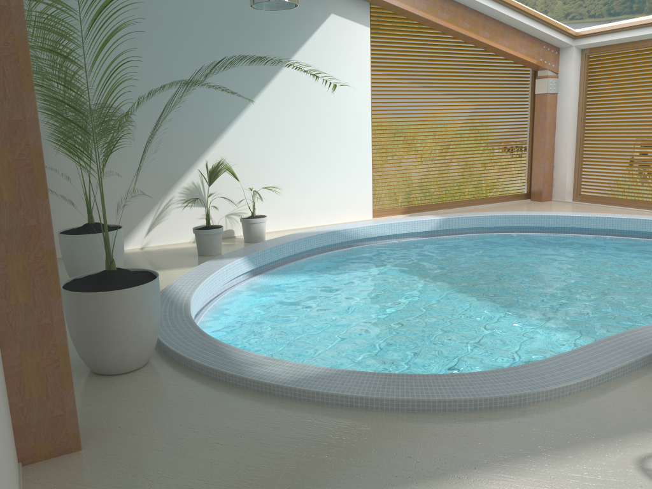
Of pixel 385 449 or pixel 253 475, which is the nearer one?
pixel 253 475

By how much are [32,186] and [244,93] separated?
6.23 metres

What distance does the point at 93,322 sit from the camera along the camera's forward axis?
12.3 ft

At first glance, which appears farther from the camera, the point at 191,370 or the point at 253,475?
the point at 191,370

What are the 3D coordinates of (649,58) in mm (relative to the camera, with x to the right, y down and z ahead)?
(5855, -3363, 10231)

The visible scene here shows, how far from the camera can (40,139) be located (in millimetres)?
2701

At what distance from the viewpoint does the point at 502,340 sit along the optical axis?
505cm

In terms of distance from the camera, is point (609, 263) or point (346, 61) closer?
point (609, 263)

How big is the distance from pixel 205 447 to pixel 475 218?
767cm

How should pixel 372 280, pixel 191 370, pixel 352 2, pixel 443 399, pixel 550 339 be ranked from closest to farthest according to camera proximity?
1. pixel 443 399
2. pixel 191 370
3. pixel 550 339
4. pixel 372 280
5. pixel 352 2

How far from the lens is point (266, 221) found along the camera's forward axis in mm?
9130

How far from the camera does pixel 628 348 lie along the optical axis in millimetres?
3952

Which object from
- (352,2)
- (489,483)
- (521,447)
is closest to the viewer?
(489,483)

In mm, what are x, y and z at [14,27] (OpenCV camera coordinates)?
(-1420, -989, 2577)

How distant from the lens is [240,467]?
2.84 m

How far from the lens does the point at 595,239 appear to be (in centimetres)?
915

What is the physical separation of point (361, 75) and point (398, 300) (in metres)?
4.77

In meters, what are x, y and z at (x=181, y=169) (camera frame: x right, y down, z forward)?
(-2.14, -1.11, 8.32)

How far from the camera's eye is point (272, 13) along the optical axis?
28.2 feet

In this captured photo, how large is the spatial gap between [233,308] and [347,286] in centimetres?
147

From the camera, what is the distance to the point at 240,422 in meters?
3.27

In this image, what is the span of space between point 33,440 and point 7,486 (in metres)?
0.91

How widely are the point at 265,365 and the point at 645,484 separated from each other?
2.28 m
